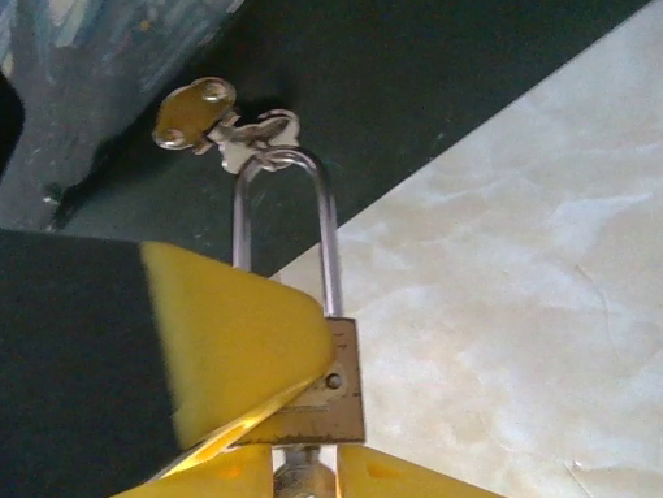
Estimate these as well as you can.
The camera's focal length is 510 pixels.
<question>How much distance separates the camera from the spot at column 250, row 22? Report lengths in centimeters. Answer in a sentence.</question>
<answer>Looking through the camera, the spot at column 250, row 22 is about 10.0 cm away.</answer>
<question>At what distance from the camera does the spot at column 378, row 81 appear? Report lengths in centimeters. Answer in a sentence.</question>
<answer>Looking through the camera, the spot at column 378, row 81 is about 12.5 cm away.</answer>
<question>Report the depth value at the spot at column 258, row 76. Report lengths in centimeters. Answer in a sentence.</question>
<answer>The spot at column 258, row 76 is at a depth of 11.2 cm.</answer>
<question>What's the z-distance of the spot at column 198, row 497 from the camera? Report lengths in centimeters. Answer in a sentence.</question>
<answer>The spot at column 198, row 497 is at a depth of 6.9 cm.</answer>
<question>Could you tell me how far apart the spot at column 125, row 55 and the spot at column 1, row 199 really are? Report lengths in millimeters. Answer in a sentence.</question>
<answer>The vector from the spot at column 125, row 55 to the spot at column 1, row 199 has a length of 80 mm.</answer>
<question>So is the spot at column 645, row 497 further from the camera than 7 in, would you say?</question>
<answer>no</answer>
